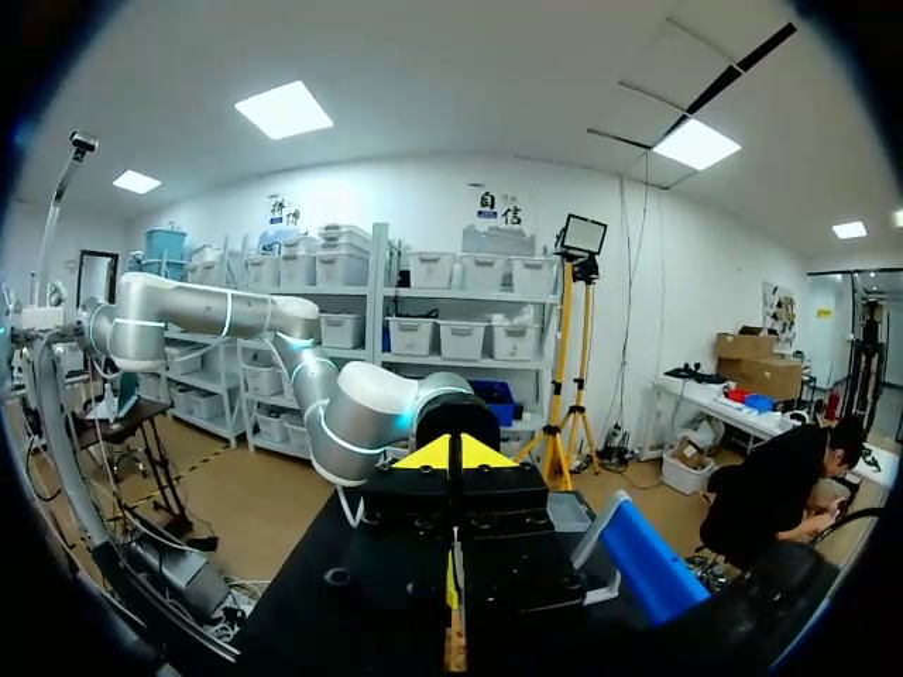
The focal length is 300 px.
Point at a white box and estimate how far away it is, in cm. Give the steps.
Position in the image: (459, 337)
Endpoints: (441, 339), (483, 341)
Size in the image = √((483 − 441)² + (341 − 339)²) = 42 px
Real size ≈ 25.0 cm
Distance from the camera = focal length × real size ÷ size in the image = 300 × 25.0 ÷ 42 = 178.6 cm
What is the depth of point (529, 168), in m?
2.28
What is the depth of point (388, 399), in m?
0.36
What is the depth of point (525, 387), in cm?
236.7
